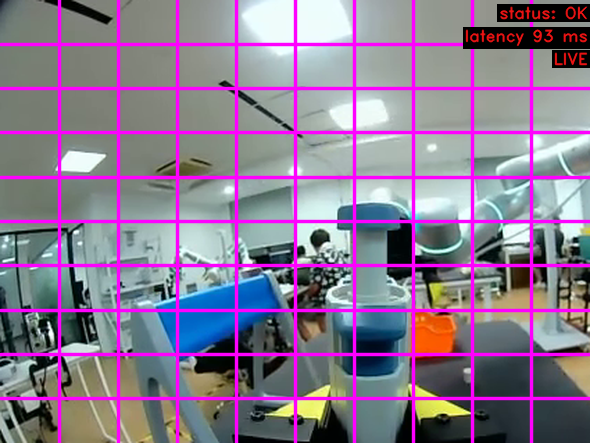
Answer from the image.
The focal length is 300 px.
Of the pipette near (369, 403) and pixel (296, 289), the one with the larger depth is pixel (296, 289).
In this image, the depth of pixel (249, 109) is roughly 2.97m.
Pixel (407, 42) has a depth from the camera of 1.96m.
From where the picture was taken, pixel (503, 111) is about 3.00m away.
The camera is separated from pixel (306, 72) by 2.43m.
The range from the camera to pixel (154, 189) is 4.74m.
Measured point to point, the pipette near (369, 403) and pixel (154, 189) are 5.33m apart.
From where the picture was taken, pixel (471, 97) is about 2.79m away.
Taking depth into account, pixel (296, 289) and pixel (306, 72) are 1.94m apart.
